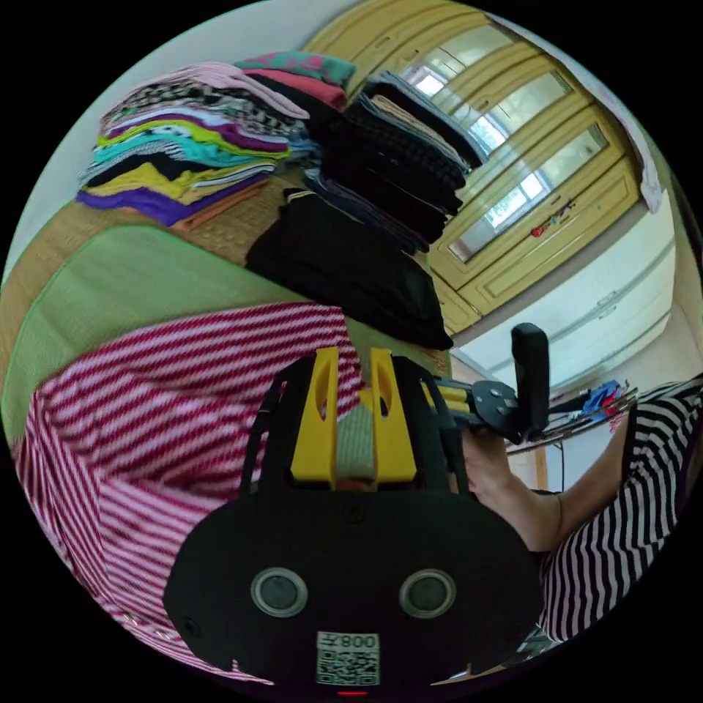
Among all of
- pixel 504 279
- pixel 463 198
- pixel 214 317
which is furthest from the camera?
pixel 504 279

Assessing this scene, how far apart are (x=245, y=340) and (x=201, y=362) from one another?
5.1 centimetres

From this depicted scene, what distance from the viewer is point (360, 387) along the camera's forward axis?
9.67 inches

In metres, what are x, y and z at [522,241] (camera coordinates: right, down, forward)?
(0.955, -0.670, 0.827)

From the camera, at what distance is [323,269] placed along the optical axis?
291 mm

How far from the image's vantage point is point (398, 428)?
77mm

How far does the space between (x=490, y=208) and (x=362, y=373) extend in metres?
1.15

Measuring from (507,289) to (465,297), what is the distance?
1.022ft

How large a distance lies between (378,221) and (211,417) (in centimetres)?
60.6

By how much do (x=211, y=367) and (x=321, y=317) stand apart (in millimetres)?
143

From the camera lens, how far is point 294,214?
311 millimetres

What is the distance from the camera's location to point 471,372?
204.8 centimetres

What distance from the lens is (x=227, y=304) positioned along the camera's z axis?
0.21m

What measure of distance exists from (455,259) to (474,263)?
12.5cm

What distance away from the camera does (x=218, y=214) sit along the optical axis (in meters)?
0.26

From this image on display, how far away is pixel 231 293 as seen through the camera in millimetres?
219

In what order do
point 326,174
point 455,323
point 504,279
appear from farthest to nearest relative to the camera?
point 455,323 > point 504,279 > point 326,174

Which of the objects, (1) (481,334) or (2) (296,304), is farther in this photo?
(1) (481,334)

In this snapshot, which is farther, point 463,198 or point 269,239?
point 463,198

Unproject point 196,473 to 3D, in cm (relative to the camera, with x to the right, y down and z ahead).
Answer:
(-13.0, 9.4, 12.1)

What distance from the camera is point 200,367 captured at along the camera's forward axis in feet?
0.53

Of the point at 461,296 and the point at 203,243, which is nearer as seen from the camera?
the point at 203,243

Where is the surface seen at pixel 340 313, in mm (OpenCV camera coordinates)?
(-21, -62, 280)
